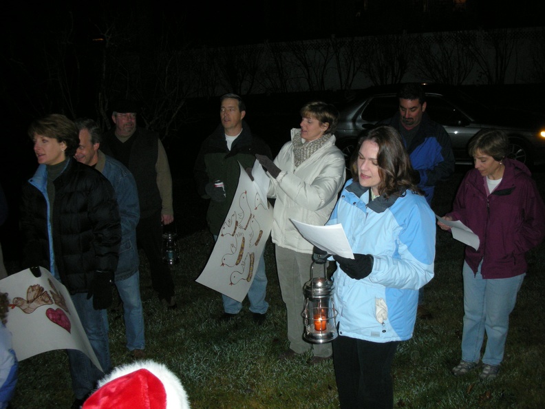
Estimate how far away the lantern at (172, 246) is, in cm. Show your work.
Edge pixels: (168, 230), (173, 265)
Physical size ≈ 29.3 cm
Size in pixels = √((173 - 168)² + (265 - 230)²) = 35 px
Focal length ≈ 550 px
Distance from the camera = focal length × physical size / size in pixels = 550 × 29.3 / 35 = 460.4 cm
